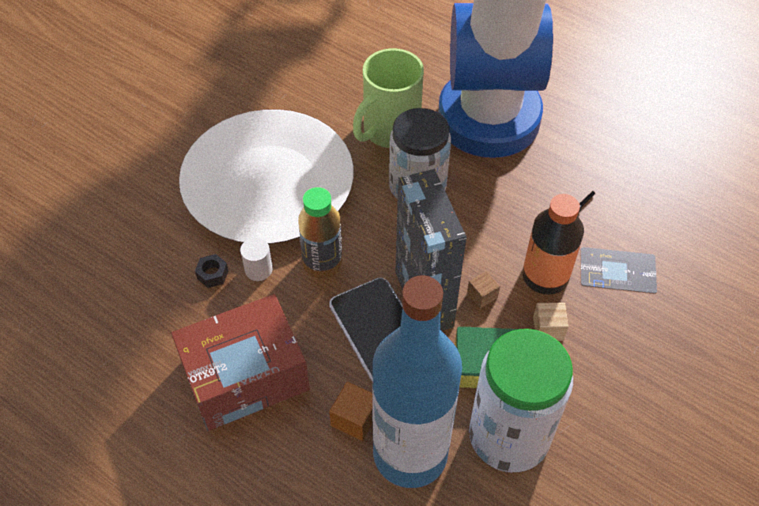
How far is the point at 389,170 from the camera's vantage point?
1.142m

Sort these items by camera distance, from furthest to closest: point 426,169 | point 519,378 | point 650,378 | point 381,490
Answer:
point 426,169, point 650,378, point 381,490, point 519,378

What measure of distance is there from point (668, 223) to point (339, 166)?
0.403 metres

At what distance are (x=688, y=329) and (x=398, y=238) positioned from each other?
13.30 inches

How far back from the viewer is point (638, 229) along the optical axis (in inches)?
42.89

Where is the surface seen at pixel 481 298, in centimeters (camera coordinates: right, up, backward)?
(11.3, -5.0, -100.8)

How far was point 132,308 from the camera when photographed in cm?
102.4

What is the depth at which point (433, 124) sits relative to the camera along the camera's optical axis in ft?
3.418

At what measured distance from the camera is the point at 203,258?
1043 millimetres

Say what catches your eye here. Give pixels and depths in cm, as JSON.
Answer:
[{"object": "bottle", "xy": [319, 234], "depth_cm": 98.0}, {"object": "plate", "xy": [262, 173], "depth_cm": 113.3}]

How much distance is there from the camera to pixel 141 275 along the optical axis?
3.444 feet

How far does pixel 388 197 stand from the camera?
111.7cm

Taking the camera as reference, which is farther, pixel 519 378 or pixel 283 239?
pixel 283 239

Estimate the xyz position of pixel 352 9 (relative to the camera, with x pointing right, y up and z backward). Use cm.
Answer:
(-3.9, 35.0, -131.5)

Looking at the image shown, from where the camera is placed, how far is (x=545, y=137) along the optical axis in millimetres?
1174

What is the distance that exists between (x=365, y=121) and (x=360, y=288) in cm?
24.3

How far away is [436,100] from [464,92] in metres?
0.084

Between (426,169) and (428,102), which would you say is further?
(428,102)
